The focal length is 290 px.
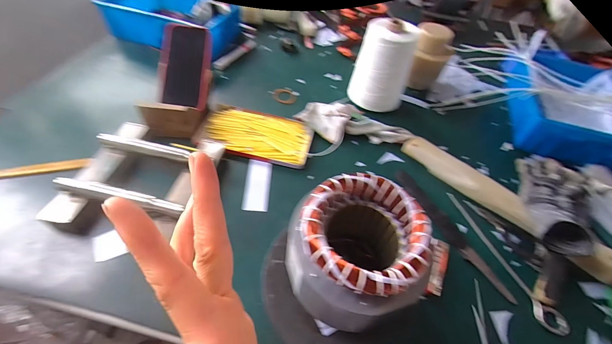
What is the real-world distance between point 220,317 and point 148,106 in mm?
454

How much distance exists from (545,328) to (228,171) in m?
0.495

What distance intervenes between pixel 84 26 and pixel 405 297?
1155mm

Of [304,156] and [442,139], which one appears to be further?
[442,139]

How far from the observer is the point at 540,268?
0.423m

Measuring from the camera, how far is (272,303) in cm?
35.7

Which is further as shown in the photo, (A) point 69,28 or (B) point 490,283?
(A) point 69,28

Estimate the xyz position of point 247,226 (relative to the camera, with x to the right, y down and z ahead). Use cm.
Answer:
(-9.0, 8.5, 45.1)

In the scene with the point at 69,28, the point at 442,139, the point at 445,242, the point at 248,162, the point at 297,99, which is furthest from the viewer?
the point at 69,28

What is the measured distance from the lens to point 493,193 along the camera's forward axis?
47.6cm

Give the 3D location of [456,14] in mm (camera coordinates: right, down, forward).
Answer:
(462, -485, 890)

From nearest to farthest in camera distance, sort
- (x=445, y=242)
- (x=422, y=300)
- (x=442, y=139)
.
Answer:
(x=422, y=300), (x=445, y=242), (x=442, y=139)

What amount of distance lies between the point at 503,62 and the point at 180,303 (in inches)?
37.06

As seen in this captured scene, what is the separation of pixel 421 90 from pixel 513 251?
1.299 feet

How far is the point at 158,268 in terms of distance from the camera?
0.120 meters

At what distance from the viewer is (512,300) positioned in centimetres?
39.7

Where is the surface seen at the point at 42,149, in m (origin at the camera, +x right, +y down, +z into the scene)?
(-0.482, -0.041, 0.530)

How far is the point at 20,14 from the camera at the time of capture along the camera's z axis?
0.798 m

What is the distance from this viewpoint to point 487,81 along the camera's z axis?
721 millimetres

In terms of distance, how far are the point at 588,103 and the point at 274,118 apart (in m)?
0.696

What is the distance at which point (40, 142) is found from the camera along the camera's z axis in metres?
0.529

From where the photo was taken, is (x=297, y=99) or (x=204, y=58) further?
(x=297, y=99)

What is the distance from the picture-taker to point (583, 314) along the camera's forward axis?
1.260 feet
